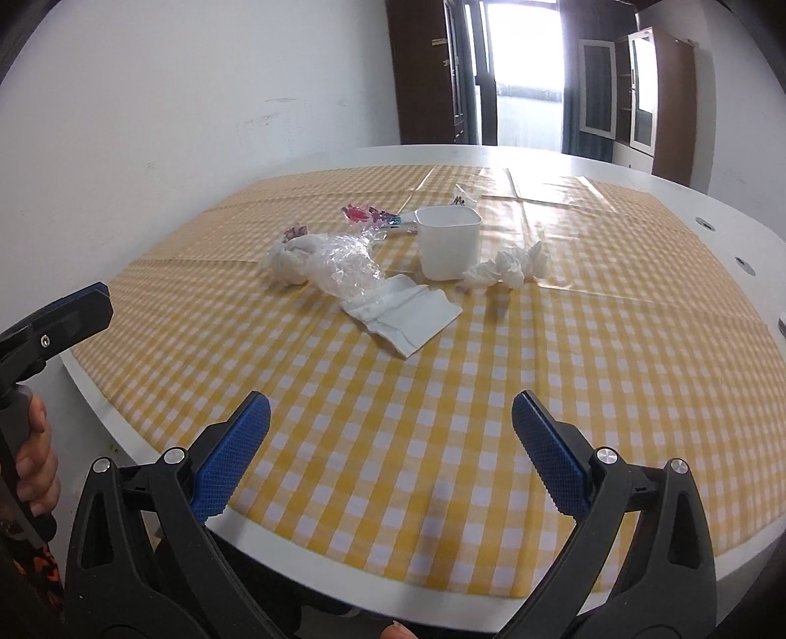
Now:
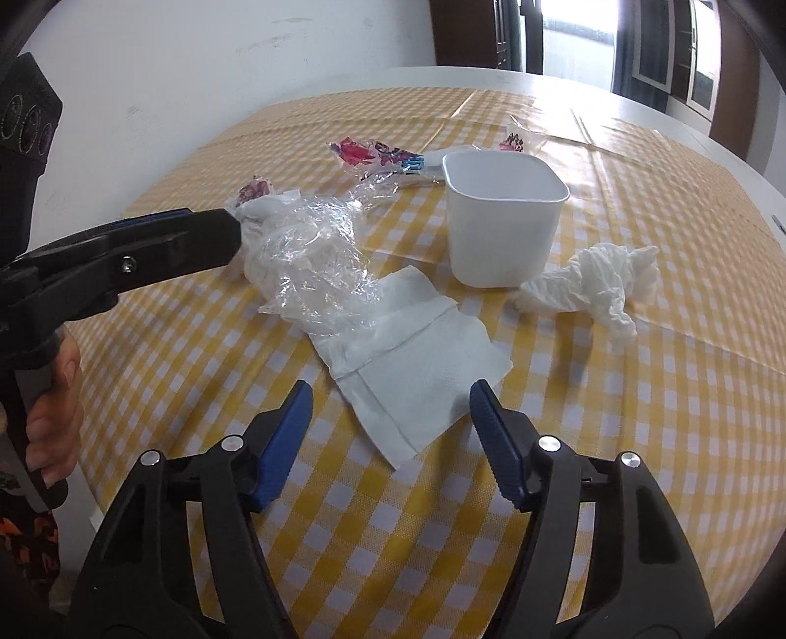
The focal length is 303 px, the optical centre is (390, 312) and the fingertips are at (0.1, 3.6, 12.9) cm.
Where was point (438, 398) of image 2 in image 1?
[423, 324]
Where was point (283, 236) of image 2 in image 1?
[330, 251]
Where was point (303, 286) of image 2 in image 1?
[343, 277]
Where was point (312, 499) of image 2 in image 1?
[358, 383]
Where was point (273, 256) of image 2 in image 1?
[326, 262]
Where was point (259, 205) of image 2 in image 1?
[304, 240]
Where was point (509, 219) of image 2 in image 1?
[450, 236]
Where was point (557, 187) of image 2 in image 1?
[476, 217]
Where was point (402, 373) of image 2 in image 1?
[403, 316]
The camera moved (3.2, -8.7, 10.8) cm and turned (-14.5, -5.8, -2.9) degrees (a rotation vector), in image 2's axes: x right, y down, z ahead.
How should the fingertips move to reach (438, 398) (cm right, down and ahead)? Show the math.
In image 1: (423, 324)
Lens distortion: small
Corrected for the turn = (423, 324) rotated by (14.5, 5.8, 2.9) degrees = (457, 248)
Shift in y = 248 - 398 = -150 px
Pixels from centre = 248 - 312 = -64 px
Depth = (focal length * move down - pixels from centre * move ahead) / shift = (303 * (-8.7) - (-64) * 10.8) / (-150) = (-2636.1 - (-691.2)) / (-150) = -1944.9 / (-150) = 13.0 cm
Right of the camera ≈ 2.1 cm
Down from the camera ≈ 3.9 cm
Offset = (right, down, depth) - fingertips = (2.1, 3.9, 13.0) - (0.1, 3.6, 12.9) = (2.0, 0.3, 0.1) cm
Would the fingertips close on that exact spot? maybe
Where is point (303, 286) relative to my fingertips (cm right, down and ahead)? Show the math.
In image 1: (343, 277)
Lens distortion: small
Corrected for the turn = (343, 277) rotated by (14.5, 5.8, 2.9) degrees = (376, 194)
Shift in y = 194 - 286 = -92 px
Pixels from centre = 194 - 312 = -118 px
Depth = (focal length * move down - pixels from centre * move ahead) / shift = (303 * (-8.7) - (-118) * 10.8) / (-92) = (-2636.1 - (-1274.4)) / (-92) = -1361.7 / (-92) = 14.8 cm
Right of the camera = (x - centre x) * depth / focal length = (303 - 390) * 14.8 / 303 = -4.2 cm
Down from the camera = (y - centre y) * depth / focal length = (286 - 312) * 14.8 / 303 = -1.3 cm
Offset = (right, down, depth) - fingertips = (-4.2, -1.3, 14.8) - (0.1, 3.6, 12.9) = (-4.3, -4.9, 1.9) cm
Would the fingertips close on that exact spot? no
